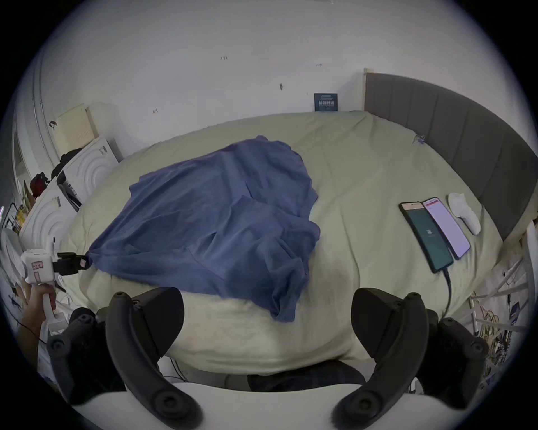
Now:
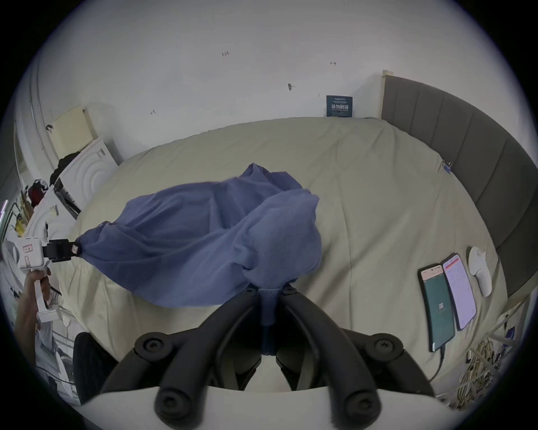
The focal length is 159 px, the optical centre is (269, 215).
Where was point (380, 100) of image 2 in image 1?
[363, 95]
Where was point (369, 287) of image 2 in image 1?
[357, 213]
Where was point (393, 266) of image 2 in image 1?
[375, 200]
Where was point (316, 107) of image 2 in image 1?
[305, 103]
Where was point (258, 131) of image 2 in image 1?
[253, 123]
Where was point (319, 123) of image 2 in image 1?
[307, 116]
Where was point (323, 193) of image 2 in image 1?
[311, 158]
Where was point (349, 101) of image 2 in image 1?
[334, 98]
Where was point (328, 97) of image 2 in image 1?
[315, 94]
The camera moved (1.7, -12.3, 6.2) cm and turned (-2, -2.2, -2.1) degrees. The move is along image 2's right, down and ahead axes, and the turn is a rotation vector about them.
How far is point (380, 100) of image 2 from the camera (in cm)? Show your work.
In image 1: (363, 95)
Lens distortion: too large to triangulate
Depth by eye: about 67.7 cm
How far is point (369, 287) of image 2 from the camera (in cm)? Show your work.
In image 1: (357, 213)
Lens distortion: too large to triangulate
Depth by eye: about 20.5 cm
